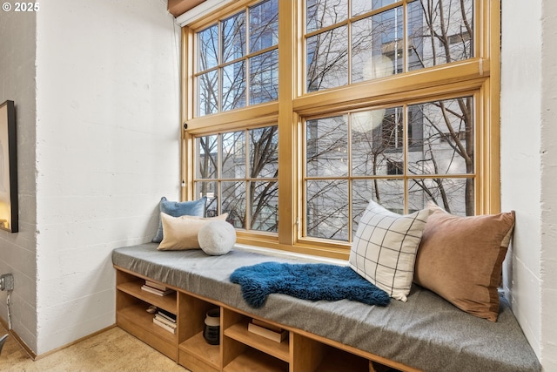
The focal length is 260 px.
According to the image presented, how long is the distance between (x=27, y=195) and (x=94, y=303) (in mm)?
858

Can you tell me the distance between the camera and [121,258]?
190 cm

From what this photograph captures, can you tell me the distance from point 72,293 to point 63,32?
1.75 m

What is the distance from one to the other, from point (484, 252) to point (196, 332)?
156cm

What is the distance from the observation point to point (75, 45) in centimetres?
179

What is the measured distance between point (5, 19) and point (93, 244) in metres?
1.79

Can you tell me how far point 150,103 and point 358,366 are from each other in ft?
7.77

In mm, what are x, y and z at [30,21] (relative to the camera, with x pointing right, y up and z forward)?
(-1589, 1052, 1684)

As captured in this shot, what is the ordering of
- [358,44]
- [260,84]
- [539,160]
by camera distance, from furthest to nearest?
1. [260,84]
2. [358,44]
3. [539,160]

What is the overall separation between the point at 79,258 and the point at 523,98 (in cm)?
251

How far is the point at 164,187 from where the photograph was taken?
7.68ft

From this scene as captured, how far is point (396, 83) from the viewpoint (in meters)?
1.49

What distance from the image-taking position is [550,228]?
0.71m

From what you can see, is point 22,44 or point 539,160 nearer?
point 539,160

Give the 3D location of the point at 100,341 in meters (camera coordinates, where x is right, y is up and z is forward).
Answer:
(-1.22, -1.07, 1.80)

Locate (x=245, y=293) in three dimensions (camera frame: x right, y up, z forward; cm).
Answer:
(-15, -50, 122)

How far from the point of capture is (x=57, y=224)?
67.2 inches

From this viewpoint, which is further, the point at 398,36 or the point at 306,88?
the point at 306,88

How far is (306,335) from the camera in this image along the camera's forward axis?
1081 millimetres

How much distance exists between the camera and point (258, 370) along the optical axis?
1.31m

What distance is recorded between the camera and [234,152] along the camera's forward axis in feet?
7.34

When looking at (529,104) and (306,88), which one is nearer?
(529,104)

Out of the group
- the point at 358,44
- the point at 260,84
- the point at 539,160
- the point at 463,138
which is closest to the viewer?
the point at 539,160
